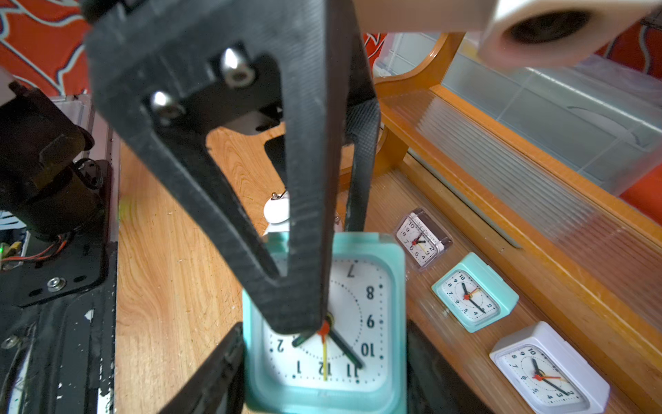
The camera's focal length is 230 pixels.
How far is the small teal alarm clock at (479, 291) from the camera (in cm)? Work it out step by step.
True size ≈ 6.6 cm
Edges: (453, 314), (498, 275)
Apparent size = √((498 - 453)² + (314 - 275)²) = 60 px
Depth = focal length · true size / apparent size = 230 · 6.6 / 60 = 25.3 cm
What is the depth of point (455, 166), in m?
0.222
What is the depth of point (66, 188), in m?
0.258
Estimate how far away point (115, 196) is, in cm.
33.5
